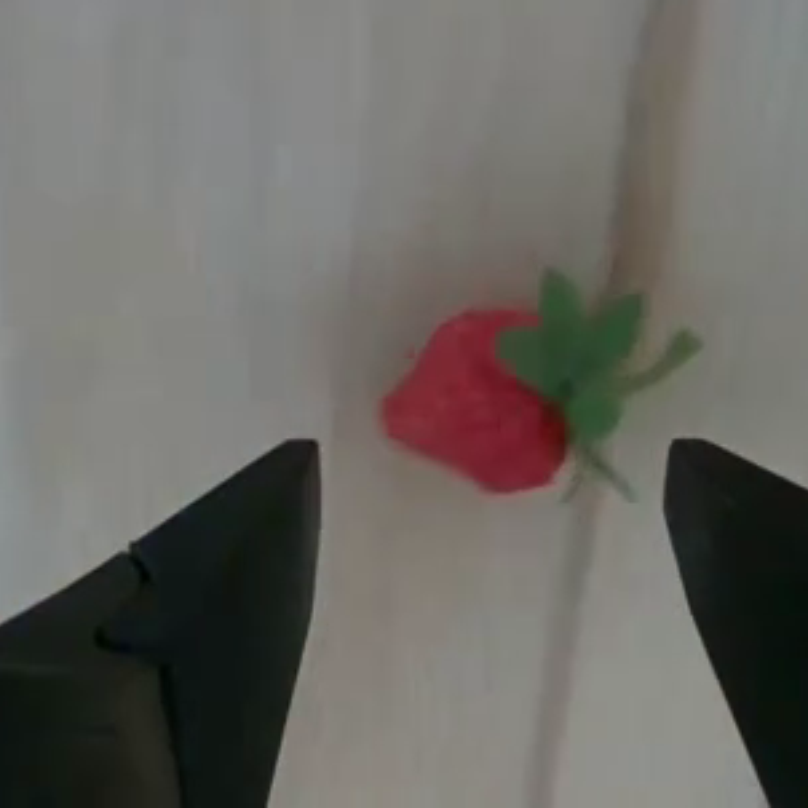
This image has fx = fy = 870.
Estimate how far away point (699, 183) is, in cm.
15.3
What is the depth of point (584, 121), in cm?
15.3
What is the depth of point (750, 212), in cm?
15.3
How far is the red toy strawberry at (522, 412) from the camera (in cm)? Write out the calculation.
Actual span ~ 3.9 cm
Opposite edges: (487, 490), (578, 293)
Span in the image = sqrt((578 - 487)**2 + (490 - 293)**2) = 217 px
Depth = focal length * actual span / span in the image = 870 * 3.9 / 217 = 15.6 cm
